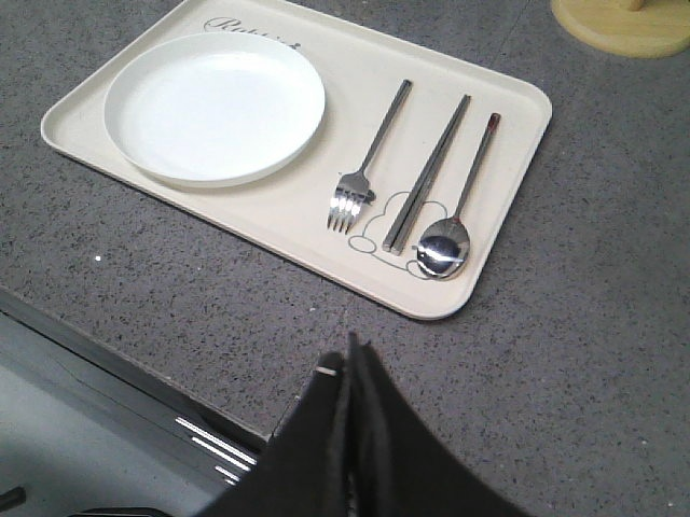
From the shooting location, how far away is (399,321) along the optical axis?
1.188 feet

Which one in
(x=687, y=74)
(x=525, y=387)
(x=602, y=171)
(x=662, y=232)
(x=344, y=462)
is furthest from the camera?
(x=687, y=74)

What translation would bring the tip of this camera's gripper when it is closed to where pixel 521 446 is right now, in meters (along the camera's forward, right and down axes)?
(0.201, 0.104, 0.087)

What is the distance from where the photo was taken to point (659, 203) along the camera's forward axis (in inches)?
16.67

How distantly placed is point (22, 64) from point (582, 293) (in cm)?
52.7

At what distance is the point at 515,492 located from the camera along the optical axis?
0.30 metres

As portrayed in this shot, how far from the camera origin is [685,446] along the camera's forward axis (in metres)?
0.32

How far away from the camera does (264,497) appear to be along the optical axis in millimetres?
65

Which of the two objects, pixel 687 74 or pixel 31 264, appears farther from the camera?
pixel 687 74

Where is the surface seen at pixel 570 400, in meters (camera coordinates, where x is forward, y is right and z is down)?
(0.333, 0.143, 0.096)

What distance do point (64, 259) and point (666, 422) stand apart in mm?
413

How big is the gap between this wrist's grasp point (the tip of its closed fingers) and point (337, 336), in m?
0.24

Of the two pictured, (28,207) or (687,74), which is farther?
(687,74)

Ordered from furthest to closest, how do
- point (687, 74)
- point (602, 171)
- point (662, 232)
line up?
point (687, 74) → point (602, 171) → point (662, 232)

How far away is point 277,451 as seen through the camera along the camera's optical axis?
0.08m

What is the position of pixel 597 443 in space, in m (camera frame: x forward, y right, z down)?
(0.319, 0.153, 0.118)

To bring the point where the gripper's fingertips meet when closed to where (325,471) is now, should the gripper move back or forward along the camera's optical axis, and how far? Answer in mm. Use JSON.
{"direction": "back", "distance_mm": 46}

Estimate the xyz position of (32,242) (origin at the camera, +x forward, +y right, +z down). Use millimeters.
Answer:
(391, -225, -2)

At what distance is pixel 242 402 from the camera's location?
32.8 centimetres

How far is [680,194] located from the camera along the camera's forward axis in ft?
1.41

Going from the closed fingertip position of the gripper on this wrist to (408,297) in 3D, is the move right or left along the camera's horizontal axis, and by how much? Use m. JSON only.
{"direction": "right", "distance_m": 0.043}

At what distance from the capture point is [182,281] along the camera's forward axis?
14.76 inches

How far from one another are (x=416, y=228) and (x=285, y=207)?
0.337 feet

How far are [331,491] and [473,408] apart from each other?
0.28 m

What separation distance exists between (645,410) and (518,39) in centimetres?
37.4

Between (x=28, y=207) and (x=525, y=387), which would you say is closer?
(x=525, y=387)

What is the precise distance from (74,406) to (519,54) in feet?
3.71
